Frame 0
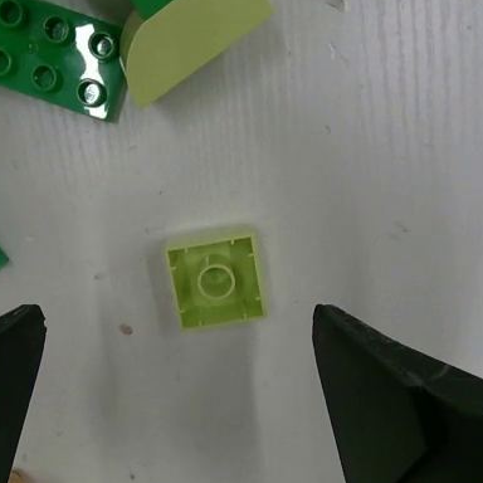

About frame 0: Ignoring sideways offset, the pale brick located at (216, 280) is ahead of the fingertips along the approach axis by 2.5 centimetres.
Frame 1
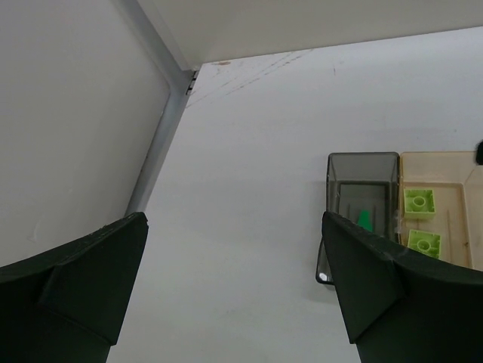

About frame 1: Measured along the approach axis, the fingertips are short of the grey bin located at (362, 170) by 17.4 centimetres.
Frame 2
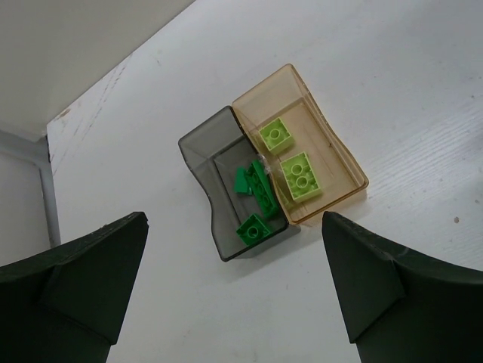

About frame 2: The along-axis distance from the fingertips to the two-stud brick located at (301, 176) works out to 13.1 centimetres.
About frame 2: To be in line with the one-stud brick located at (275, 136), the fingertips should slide 4.6 centimetres right.
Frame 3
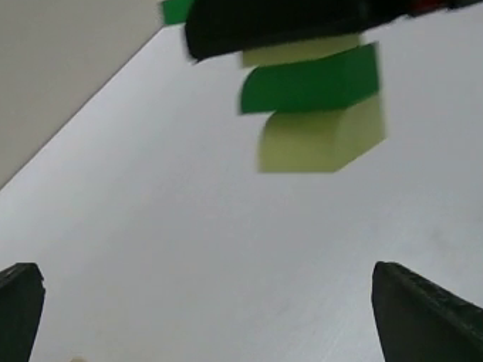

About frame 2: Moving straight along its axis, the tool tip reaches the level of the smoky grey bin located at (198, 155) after 19.3 centimetres.
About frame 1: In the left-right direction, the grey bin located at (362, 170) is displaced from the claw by 16.1 centimetres right.
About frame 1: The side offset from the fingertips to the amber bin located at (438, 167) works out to 23.4 centimetres right.
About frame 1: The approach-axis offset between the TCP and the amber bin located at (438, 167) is 14.9 centimetres.
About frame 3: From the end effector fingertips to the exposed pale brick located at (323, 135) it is 7.6 centimetres.
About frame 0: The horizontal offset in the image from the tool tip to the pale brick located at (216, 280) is 1.4 centimetres right.
